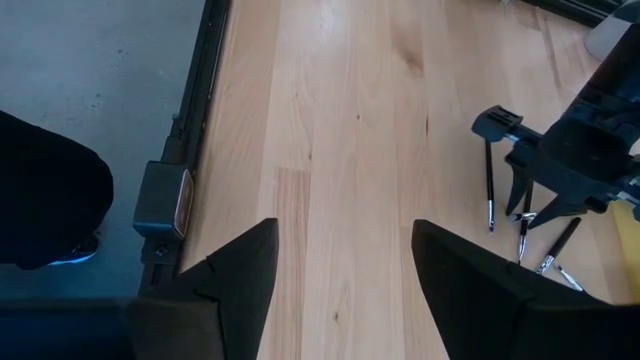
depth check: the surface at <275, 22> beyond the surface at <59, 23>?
nope
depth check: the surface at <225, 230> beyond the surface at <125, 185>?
nope
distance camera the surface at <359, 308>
around 282 mm
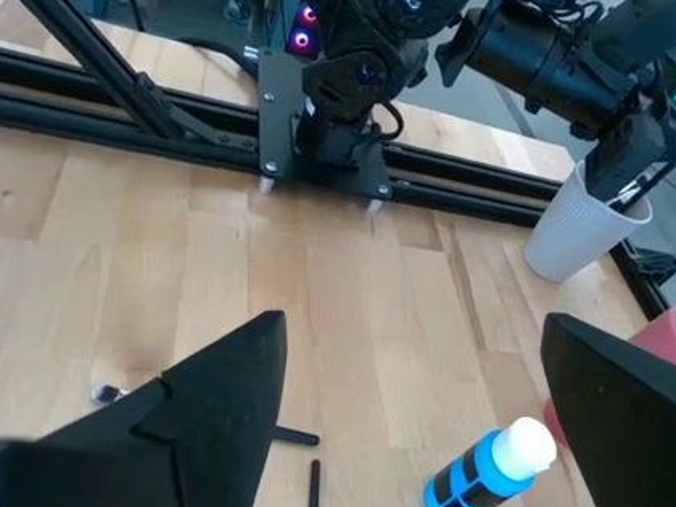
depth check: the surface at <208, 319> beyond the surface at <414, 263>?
nope
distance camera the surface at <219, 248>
around 409 mm
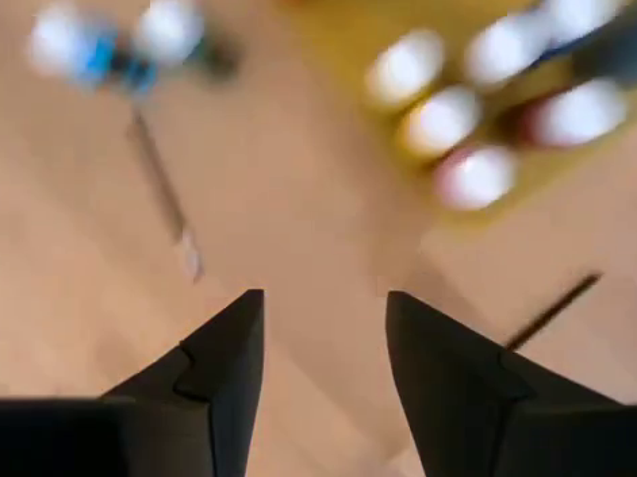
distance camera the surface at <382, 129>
around 324 mm
